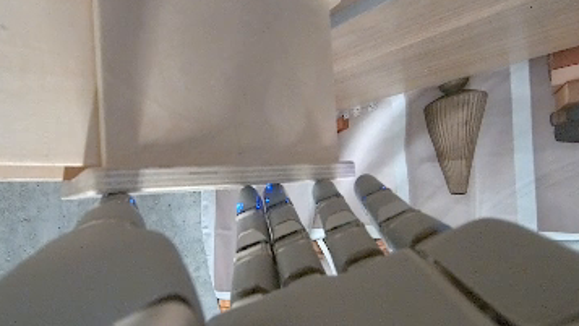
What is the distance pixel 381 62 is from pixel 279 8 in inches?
6.24

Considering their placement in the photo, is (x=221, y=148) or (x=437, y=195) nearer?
(x=221, y=148)

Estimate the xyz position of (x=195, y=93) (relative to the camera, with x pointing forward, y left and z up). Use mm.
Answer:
(137, 37, 24)

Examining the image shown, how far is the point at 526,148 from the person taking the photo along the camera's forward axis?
444mm

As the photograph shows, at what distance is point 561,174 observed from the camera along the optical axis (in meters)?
0.419

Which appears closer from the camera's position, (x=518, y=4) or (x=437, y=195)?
(x=518, y=4)

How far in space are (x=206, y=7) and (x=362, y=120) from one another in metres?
0.397

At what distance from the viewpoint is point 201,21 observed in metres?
0.144

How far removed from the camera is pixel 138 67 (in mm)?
127

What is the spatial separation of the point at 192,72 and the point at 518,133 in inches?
17.04

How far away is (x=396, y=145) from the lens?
1.849 ft

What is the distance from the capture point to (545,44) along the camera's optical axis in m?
0.305

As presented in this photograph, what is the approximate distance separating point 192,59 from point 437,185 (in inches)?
17.84

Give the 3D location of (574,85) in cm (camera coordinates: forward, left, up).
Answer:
(41.1, -29.2, 7.2)

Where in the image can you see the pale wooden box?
[206,55]

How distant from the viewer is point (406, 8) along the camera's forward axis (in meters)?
0.225

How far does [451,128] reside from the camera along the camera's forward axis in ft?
1.657

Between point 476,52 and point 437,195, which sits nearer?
point 476,52
